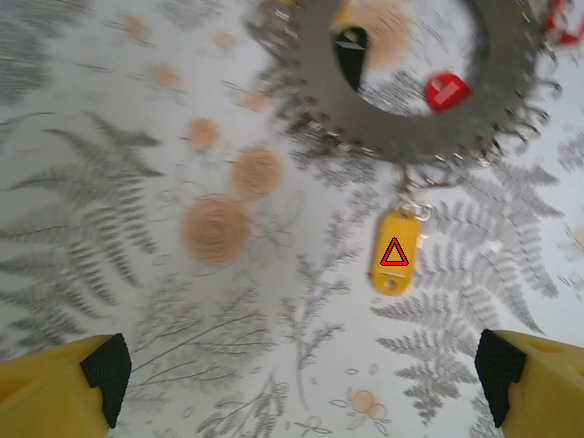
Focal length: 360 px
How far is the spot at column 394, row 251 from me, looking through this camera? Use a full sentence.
From where the picture was taken, the spot at column 394, row 251 is about 20.0 cm away.
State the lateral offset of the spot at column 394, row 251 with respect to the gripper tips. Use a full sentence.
In the left-right direction, the spot at column 394, row 251 is displaced from the claw by 5.4 cm right.
